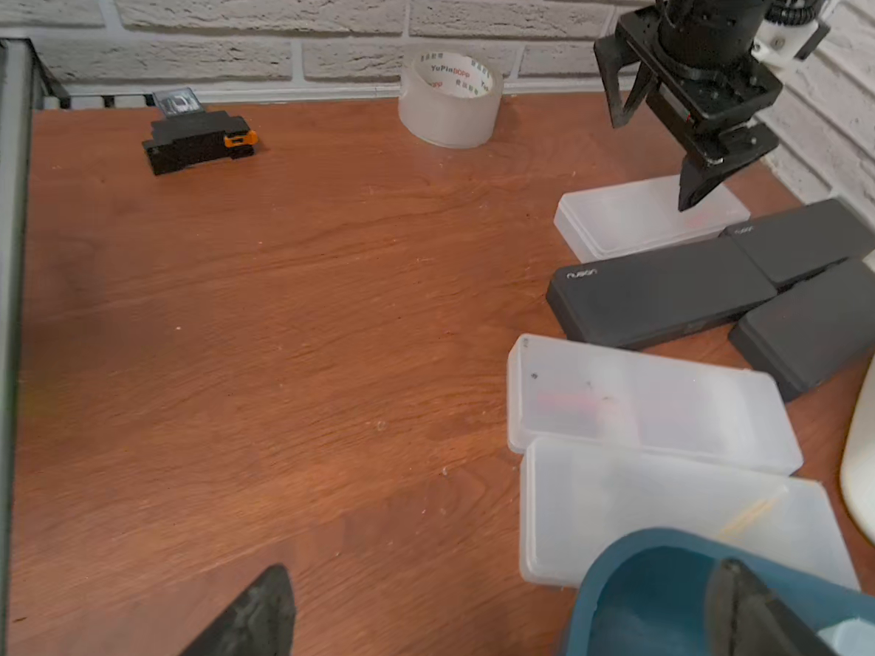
<question>Edge to edge, how wide is the tape roll at (454, 123)?</question>
<answer>9.1 centimeters</answer>
<question>What distance is the tape roll at (454, 123) from the camera at?</question>
<answer>45.9 centimeters</answer>
